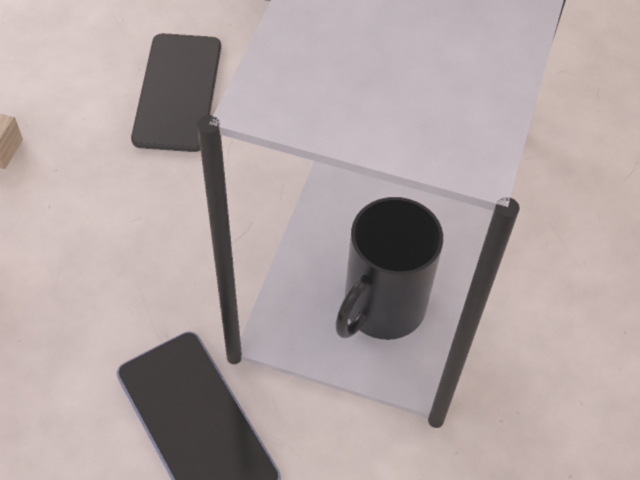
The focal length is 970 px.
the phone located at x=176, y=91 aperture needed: 3.0 inches
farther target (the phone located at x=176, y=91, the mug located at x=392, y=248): the phone
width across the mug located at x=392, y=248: 2.8 inches
